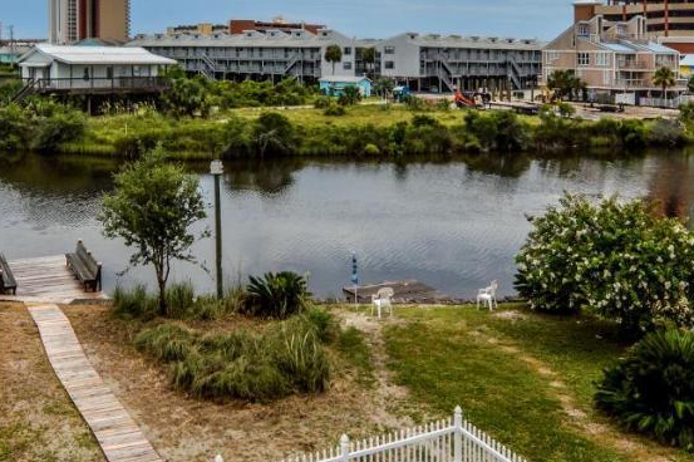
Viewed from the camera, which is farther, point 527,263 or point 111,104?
point 111,104

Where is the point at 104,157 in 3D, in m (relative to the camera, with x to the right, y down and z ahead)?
(-16.82, -5.09, 57.24)

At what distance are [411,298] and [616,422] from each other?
11.5m

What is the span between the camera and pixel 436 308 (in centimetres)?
2258

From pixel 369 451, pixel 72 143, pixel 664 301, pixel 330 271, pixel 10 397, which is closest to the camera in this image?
pixel 369 451

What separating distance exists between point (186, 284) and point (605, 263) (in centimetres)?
1086

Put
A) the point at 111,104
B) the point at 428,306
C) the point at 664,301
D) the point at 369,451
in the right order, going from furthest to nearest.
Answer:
the point at 111,104
the point at 428,306
the point at 664,301
the point at 369,451

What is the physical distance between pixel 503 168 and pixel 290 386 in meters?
45.1

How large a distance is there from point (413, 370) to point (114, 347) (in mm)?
6365

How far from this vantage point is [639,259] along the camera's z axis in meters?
18.5

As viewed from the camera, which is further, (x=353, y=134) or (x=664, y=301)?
(x=353, y=134)

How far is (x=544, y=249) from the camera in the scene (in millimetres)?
20640

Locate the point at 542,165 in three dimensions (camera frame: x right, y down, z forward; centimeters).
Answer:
(1373, -480, 6077)

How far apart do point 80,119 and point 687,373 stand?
53.9 metres

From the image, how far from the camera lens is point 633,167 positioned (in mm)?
59956

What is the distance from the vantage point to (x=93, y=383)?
1573cm

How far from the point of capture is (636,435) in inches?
560

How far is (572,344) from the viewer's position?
63.5 ft

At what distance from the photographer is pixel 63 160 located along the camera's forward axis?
185 feet

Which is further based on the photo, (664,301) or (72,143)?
(72,143)

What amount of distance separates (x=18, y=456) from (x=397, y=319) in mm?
10349

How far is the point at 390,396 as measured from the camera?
15.8 meters

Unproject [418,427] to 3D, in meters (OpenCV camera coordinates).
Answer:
(1.13, 3.15, 14.37)
